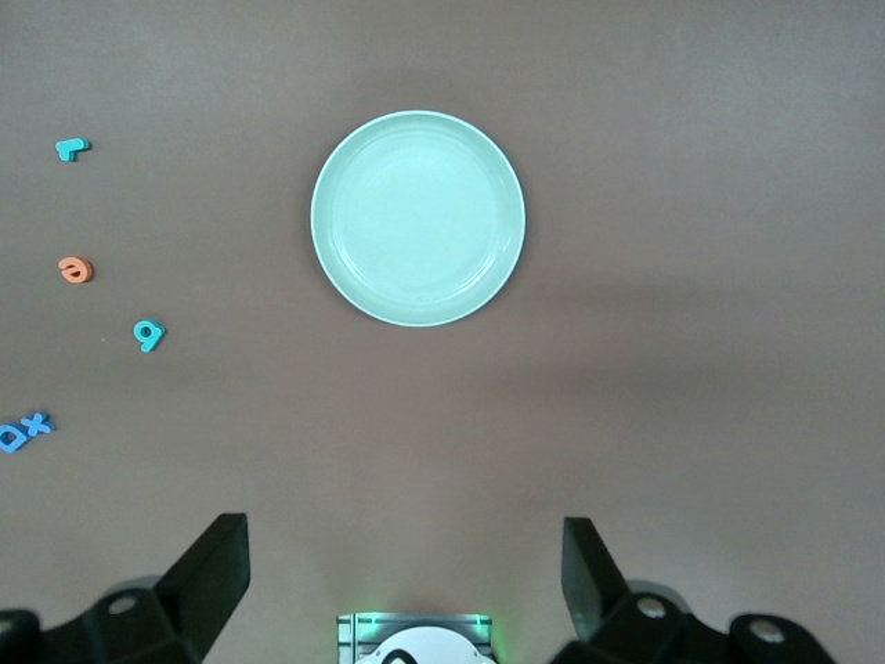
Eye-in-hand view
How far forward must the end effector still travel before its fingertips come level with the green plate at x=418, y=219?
36.8 centimeters.

